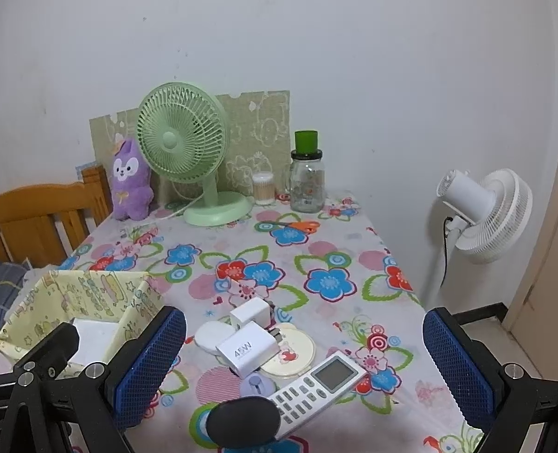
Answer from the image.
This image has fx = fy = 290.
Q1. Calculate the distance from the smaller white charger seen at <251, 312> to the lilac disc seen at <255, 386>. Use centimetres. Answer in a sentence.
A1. The estimated distance from the lilac disc seen at <255, 386> to the smaller white charger seen at <251, 312> is 9.3 centimetres.

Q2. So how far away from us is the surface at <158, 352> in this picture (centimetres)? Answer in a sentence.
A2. From where the picture was taken, the surface at <158, 352> is about 8.7 centimetres away.

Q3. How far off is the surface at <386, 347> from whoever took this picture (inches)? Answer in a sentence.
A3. The range from the camera to the surface at <386, 347> is 12.2 inches.

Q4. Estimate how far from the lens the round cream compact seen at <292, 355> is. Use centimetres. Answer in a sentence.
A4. The distance from the camera to the round cream compact seen at <292, 355> is 30.7 centimetres.

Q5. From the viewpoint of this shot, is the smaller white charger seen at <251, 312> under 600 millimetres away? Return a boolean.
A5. True

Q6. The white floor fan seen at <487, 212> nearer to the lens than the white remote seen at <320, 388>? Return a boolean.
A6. False

